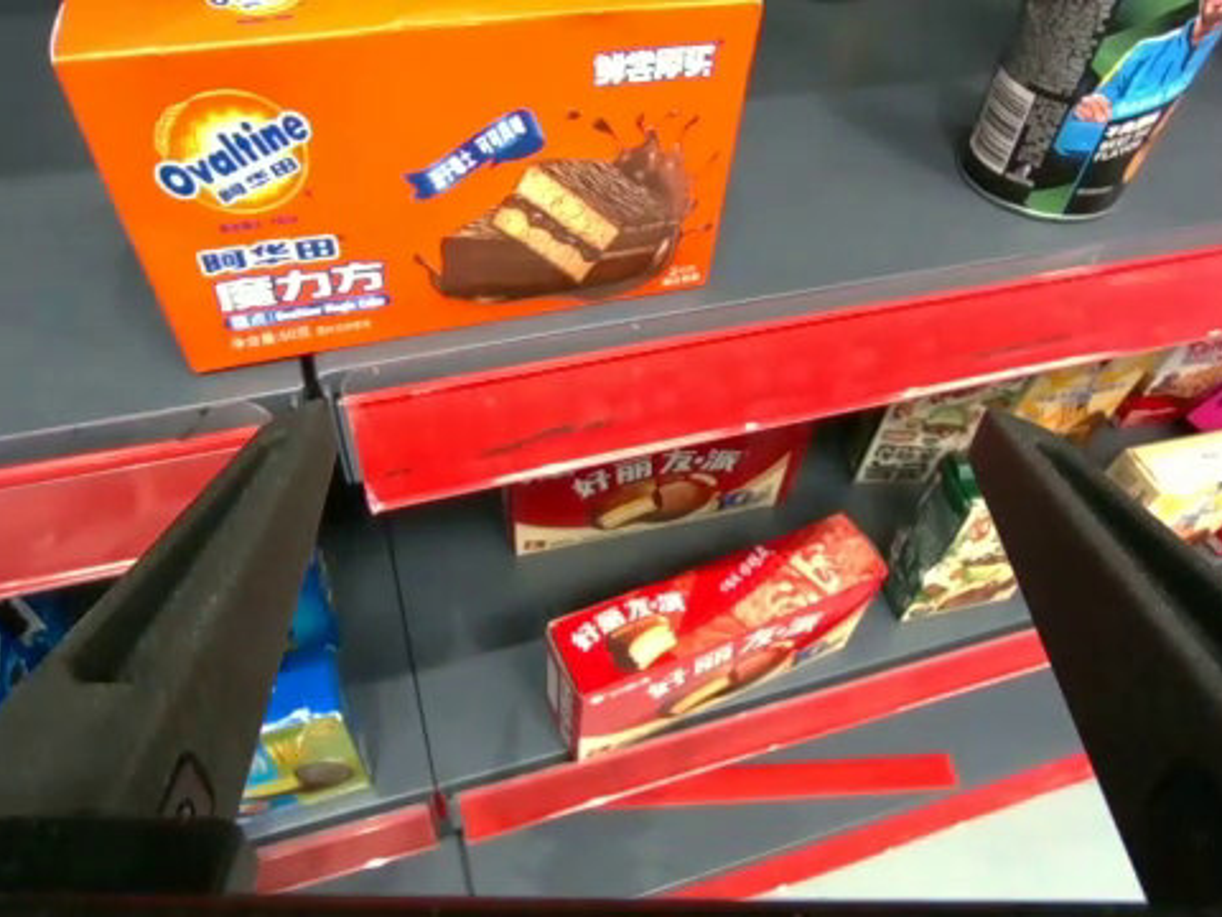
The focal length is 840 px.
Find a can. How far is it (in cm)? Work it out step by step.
Pixel: (1103, 62)
Edge pixels: (1007, 56), (1165, 121)
Size in pixels = √((1165 - 1007)² + (121 - 56)²) = 171 px
True size ≈ 6.6 cm
Distance = focal length · true size / size in pixels = 840 · 6.6 / 171 = 32.4 cm
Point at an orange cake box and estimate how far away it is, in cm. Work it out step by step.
Pixel: (403, 166)
Edge pixels: (105, 185), (724, 185)
Size in pixels = 724 - 105 = 619 px
True size ≈ 18.0 cm
Distance = focal length · true size / size in pixels = 840 · 18.0 / 619 = 24.4 cm
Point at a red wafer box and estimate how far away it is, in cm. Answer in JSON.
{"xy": [686, 640], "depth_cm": 56.1}
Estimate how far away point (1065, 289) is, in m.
0.34
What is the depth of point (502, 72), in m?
0.23
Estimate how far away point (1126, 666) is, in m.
0.09
